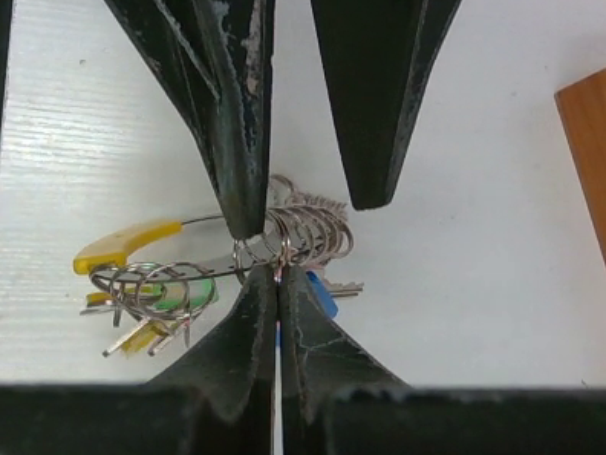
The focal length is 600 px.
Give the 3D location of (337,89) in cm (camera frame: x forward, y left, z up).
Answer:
(15.6, -0.9, 3.6)

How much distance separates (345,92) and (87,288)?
16.9 centimetres

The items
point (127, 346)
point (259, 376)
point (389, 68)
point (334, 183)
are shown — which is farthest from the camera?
point (334, 183)

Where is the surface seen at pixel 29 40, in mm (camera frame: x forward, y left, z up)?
(271, 128, 87)

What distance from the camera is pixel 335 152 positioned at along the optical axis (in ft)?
1.007

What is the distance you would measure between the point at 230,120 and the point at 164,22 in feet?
0.130

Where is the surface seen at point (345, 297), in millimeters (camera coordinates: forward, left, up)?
(299, -21, -35)

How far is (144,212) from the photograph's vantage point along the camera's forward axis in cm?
27.8

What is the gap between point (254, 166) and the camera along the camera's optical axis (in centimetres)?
12.6

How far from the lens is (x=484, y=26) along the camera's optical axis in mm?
340

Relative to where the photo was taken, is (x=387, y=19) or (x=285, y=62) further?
(x=285, y=62)

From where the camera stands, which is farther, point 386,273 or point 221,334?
point 386,273

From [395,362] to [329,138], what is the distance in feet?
0.387

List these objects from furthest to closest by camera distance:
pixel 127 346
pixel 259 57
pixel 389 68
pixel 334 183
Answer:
1. pixel 334 183
2. pixel 127 346
3. pixel 389 68
4. pixel 259 57

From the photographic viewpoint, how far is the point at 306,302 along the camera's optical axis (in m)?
0.115

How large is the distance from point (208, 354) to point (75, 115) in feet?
0.714

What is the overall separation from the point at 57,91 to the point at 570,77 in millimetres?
284

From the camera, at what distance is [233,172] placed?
12.8cm

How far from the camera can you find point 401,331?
30.6cm

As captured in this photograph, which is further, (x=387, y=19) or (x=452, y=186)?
(x=452, y=186)

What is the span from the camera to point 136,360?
27.0 cm

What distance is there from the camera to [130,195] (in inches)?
10.90

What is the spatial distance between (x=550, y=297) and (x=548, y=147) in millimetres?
85
